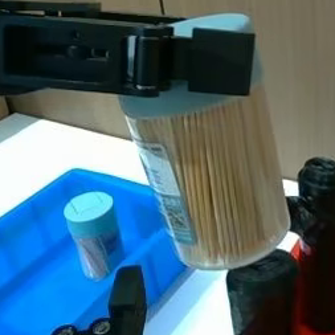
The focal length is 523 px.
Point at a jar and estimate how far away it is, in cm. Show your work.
Pixel: (211, 178)
Edge pixels: (154, 189), (276, 154)
Span in the image = sqrt((276 - 154)^2 + (189 - 154)^2) = 127 px
Physical span: about 4.4 cm
Depth = focal length * physical span / span in the image = 523 * 4.4 / 127 = 18.1 cm
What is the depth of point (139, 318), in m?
0.148
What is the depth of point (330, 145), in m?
0.639
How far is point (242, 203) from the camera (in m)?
0.177
